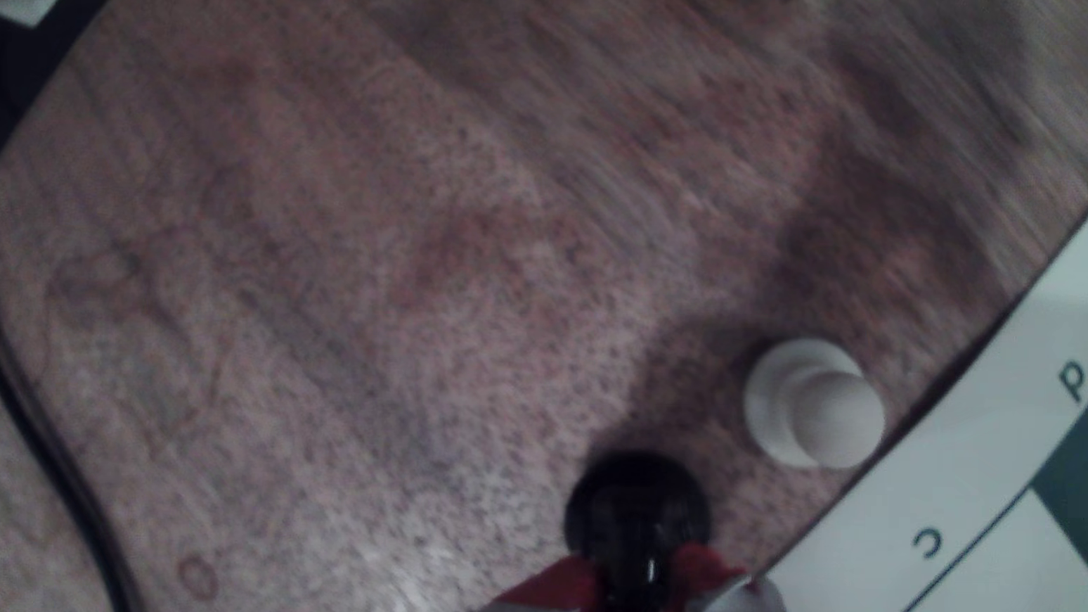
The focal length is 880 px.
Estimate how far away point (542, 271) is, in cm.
12.8
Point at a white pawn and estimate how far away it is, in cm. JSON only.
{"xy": [810, 399], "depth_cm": 11.8}
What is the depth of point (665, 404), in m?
0.13
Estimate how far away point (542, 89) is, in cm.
12.5
